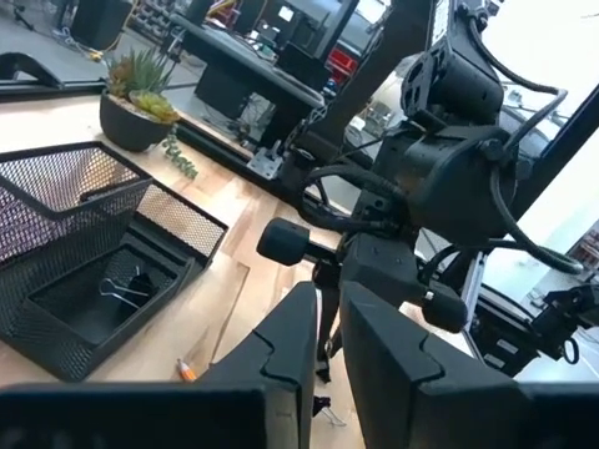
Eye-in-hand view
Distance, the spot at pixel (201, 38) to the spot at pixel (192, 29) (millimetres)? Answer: 33
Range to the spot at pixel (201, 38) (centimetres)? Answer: 107.7
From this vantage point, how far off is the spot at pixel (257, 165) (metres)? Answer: 0.777
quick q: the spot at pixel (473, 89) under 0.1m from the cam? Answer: No.
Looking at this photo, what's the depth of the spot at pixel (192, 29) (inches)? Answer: 42.4
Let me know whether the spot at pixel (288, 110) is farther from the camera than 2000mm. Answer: No.
